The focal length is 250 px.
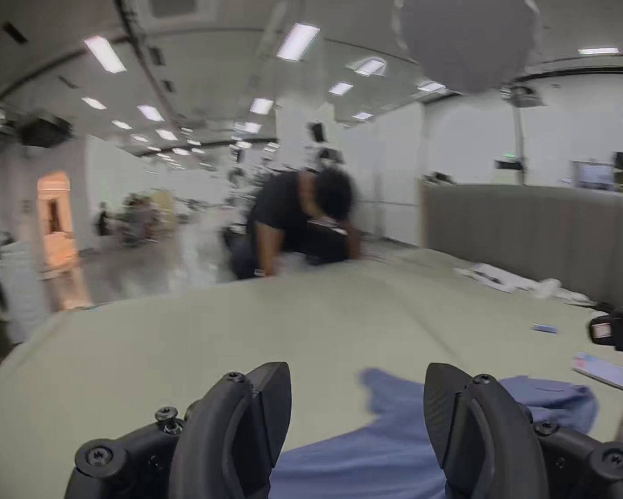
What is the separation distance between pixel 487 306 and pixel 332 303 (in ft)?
1.575

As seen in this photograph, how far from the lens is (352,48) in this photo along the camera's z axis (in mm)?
5709

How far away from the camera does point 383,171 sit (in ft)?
11.466

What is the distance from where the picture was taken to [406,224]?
10.500 ft

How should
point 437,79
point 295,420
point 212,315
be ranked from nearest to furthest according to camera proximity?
point 295,420, point 212,315, point 437,79

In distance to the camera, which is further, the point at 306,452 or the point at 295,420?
the point at 295,420

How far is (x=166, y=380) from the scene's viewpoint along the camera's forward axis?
47.0cm

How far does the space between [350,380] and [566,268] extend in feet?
2.687

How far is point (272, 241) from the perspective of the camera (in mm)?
1369

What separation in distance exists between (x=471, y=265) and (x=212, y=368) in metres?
1.003

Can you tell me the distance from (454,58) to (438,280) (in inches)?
47.68

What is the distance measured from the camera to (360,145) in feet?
13.019

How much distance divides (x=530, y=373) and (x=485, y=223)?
29.72 inches

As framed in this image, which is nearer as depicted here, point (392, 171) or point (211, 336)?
point (211, 336)

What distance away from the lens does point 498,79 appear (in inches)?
33.43

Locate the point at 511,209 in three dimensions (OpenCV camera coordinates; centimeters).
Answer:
(76.1, -16.3, 76.0)

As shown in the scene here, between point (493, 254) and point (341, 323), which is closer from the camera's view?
point (341, 323)

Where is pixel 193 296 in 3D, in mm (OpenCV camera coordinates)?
(-501, 191, 992)

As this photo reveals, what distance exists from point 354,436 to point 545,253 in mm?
881

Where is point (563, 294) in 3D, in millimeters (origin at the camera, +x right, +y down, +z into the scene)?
(795, 142, 517)

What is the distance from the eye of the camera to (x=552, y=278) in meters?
0.608

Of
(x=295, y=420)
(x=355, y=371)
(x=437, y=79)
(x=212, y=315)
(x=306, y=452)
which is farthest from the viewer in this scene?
(x=437, y=79)

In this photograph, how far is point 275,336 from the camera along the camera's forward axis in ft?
2.075
